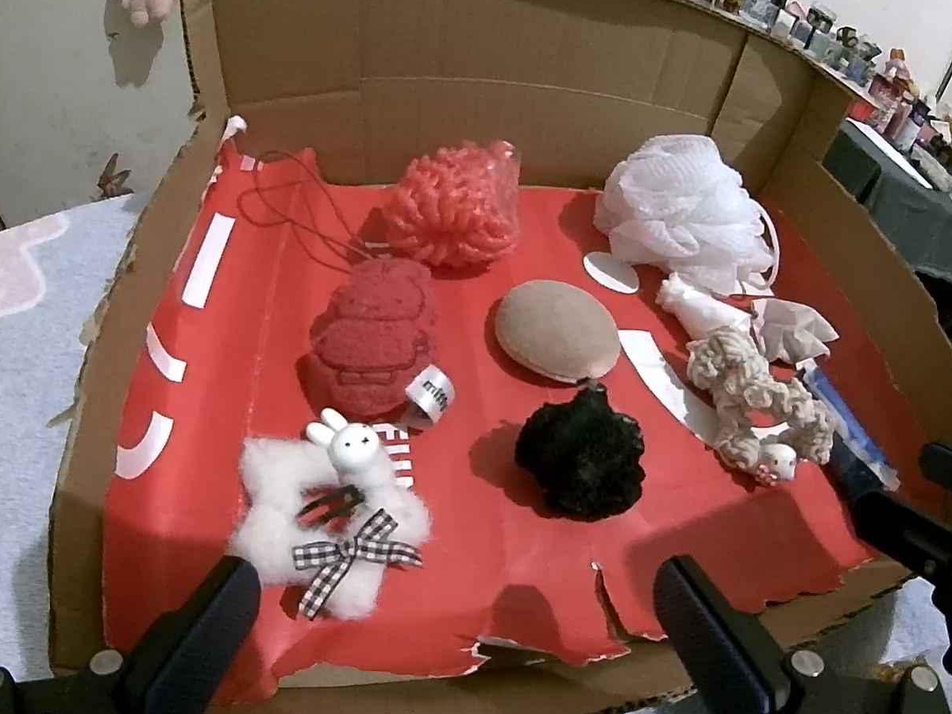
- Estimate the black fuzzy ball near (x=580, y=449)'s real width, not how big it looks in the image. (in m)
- Approximately 0.037 m.
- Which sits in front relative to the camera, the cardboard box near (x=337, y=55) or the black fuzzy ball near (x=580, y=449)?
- The black fuzzy ball.
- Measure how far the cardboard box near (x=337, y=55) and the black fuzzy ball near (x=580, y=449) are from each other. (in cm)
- Approximately 21.2 cm.
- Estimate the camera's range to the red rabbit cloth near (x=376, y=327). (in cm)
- Approximately 16.0 cm.
